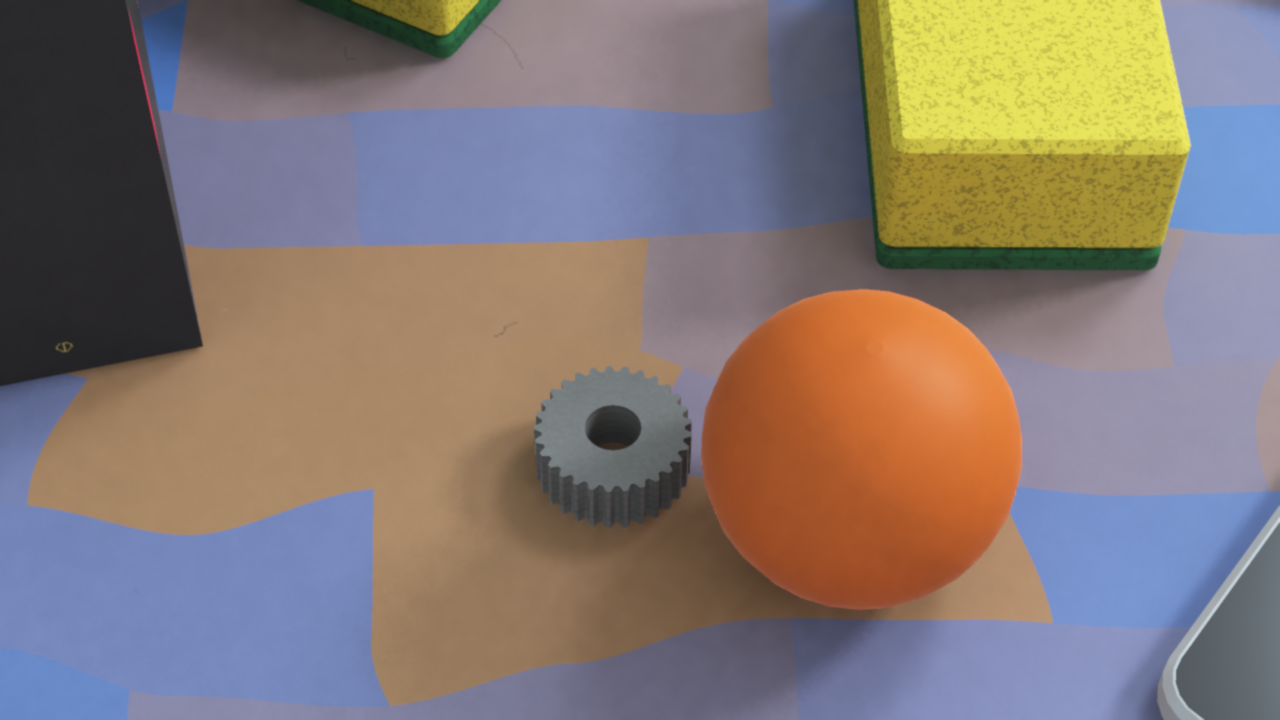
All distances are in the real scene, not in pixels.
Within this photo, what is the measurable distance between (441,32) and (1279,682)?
0.741 feet

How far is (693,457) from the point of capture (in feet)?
1.43

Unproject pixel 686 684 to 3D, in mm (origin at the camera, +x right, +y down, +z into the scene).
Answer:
(8, 58, 404)

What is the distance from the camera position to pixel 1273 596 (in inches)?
16.03

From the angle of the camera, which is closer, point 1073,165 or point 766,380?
point 766,380

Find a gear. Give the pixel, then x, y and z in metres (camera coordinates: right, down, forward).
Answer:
(613, 473), at (-0.005, 0.021, 0.419)

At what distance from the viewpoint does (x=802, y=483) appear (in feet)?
1.24

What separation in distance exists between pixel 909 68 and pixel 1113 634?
0.12 meters

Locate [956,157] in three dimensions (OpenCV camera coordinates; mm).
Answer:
(62, -39, 440)

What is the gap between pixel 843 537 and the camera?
37.8 centimetres

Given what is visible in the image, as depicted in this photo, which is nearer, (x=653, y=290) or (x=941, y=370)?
(x=941, y=370)

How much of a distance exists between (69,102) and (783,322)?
130 mm

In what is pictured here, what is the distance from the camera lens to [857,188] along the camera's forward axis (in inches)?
18.93

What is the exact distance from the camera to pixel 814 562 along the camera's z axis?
0.38 m

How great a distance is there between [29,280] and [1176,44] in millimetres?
257

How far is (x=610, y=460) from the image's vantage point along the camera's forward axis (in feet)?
1.38

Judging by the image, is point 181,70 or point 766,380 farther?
point 181,70

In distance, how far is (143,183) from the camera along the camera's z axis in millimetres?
413
